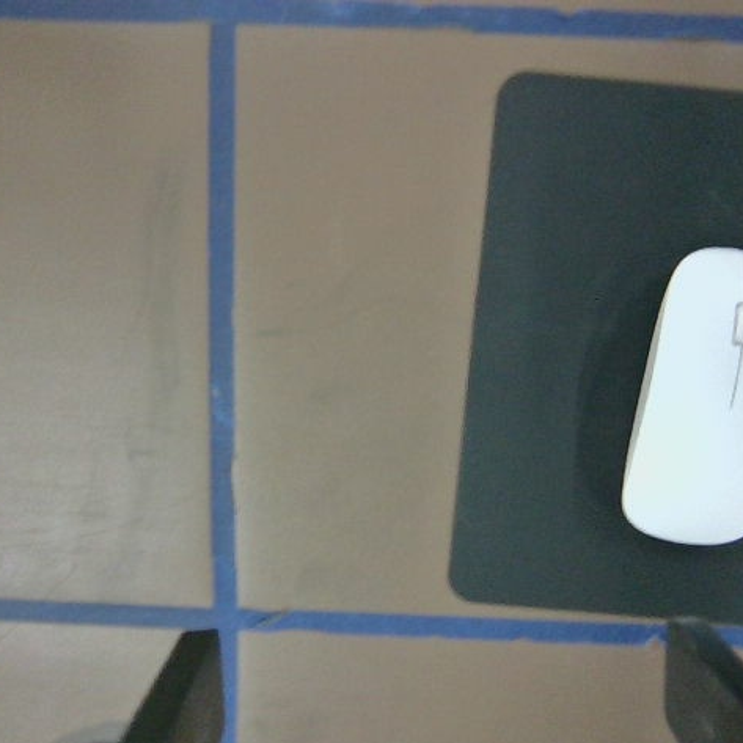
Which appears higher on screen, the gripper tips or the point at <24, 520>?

The point at <24, 520> is higher in the frame.

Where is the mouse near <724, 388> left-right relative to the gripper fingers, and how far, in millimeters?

Just about 110 mm right.

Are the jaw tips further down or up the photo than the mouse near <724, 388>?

In the photo, the jaw tips appear further down.

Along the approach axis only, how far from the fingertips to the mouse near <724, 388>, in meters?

Something like 0.106 m.

